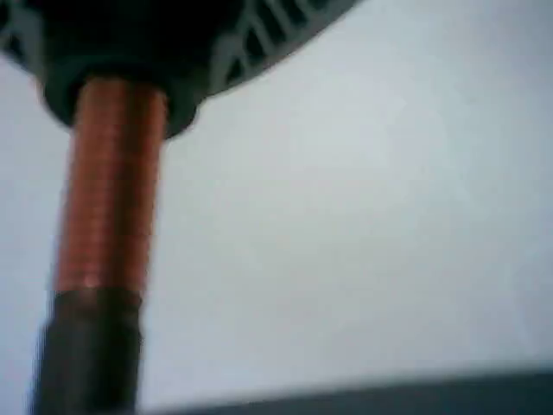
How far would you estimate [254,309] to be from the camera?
241mm

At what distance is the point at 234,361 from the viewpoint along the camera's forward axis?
222 millimetres

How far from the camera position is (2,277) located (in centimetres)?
23.3

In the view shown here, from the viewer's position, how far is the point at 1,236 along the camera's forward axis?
0.814 feet

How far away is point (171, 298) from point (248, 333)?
0.05 meters

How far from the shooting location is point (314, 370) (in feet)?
0.73

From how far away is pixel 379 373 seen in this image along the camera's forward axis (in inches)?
8.87

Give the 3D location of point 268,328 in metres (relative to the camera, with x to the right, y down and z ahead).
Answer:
(-0.010, 0.073, 0.235)

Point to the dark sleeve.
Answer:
(87, 358)

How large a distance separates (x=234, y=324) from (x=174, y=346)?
0.118 feet

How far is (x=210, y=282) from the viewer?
0.25 metres

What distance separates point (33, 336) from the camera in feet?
0.71

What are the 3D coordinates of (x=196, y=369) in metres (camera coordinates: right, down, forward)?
(-0.049, 0.090, 0.217)
